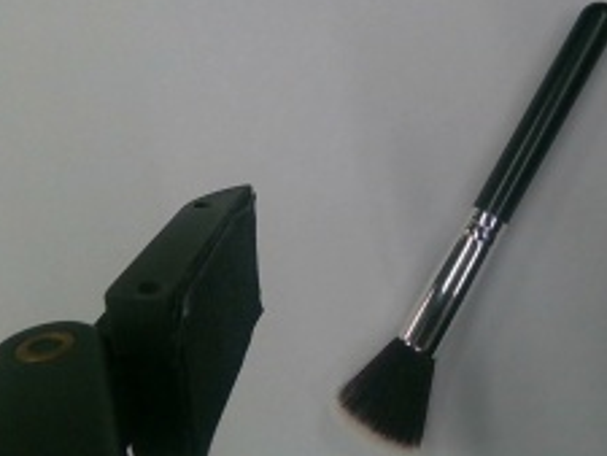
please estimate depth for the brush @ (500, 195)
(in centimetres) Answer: 17.1 centimetres.
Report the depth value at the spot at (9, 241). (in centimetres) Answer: 22.6 centimetres.
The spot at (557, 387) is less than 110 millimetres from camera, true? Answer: No.
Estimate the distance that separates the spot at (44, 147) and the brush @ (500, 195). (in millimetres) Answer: 162 millimetres.
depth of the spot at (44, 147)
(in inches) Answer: 8.8 inches.
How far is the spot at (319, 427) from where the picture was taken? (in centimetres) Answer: 19.3 centimetres.
